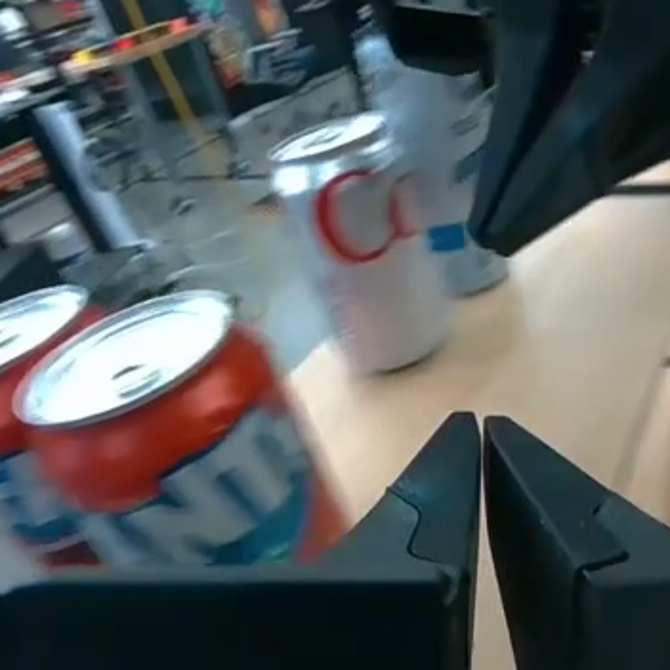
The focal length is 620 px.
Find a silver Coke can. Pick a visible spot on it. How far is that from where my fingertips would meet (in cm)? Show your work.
Where the fingertips would meet: at (480, 440), depth: about 11.0 cm
Silver Coke can: at (344, 186), depth: about 27.3 cm
Forward = object depth - fingertip depth = 27.3 - 11.0 = 16.3 cm
Right of the fingertips: about -4.5 cm
Down from the fingertips: about -8.4 cm
Total distance = sqrt(forward^2 + right^2 + down^2) = sqrt(16.3^2 + (-4.5)^2 + (-8.4)^2) = 18.9 cm
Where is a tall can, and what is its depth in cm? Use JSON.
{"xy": [170, 447], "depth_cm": 14.0}
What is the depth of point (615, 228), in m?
0.405
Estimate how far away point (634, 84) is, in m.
0.145
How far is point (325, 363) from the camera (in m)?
0.356
